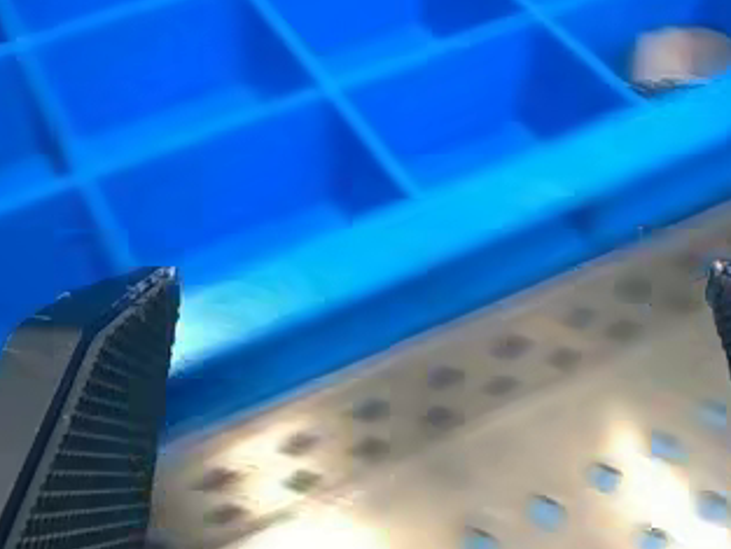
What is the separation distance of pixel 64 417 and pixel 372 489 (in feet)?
0.377

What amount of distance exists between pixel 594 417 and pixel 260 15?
0.119 meters

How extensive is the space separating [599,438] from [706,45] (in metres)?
0.106

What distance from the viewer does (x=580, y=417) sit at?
0.188 metres

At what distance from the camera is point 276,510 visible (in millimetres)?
176

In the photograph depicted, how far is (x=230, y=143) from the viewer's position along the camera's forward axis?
19.4cm

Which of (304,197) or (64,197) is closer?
(64,197)

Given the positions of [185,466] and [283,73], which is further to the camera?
[283,73]

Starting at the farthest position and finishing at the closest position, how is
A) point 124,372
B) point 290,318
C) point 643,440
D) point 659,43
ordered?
point 659,43, point 643,440, point 290,318, point 124,372

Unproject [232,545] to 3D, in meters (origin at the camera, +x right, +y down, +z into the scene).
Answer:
(-0.024, 0.049, 0.172)

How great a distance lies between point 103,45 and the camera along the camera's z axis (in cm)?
21.8

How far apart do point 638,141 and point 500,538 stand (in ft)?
0.254

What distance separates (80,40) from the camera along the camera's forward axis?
0.214 metres

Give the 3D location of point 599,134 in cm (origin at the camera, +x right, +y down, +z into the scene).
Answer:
(4.3, -2.6, 17.1)

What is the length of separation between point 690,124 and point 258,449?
10.3 cm

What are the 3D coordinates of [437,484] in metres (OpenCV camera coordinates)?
(0.014, 0.040, 0.180)

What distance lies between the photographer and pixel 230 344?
0.493 ft

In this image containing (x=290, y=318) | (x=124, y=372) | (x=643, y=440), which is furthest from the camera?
(x=643, y=440)

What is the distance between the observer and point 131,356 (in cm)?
8.7

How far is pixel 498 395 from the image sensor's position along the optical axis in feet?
0.622

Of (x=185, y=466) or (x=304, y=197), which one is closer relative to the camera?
(x=185, y=466)

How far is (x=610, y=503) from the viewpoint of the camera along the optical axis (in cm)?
17.9

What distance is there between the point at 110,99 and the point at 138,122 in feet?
0.037
